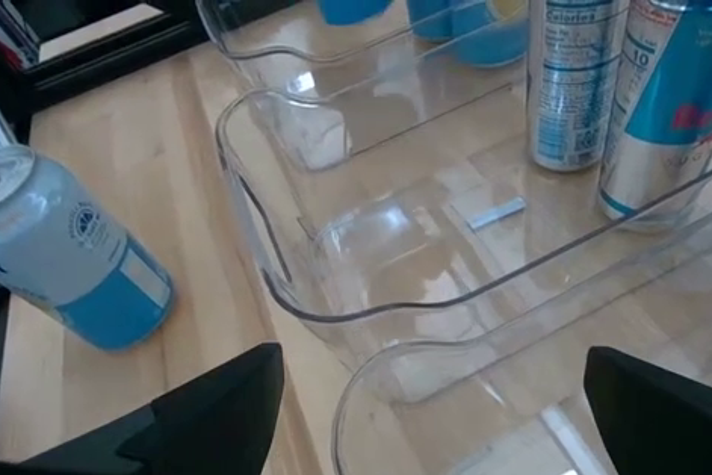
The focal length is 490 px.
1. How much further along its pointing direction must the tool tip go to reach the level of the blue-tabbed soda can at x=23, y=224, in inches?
5.2 in
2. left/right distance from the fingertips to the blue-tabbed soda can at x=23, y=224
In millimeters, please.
190 mm to the left
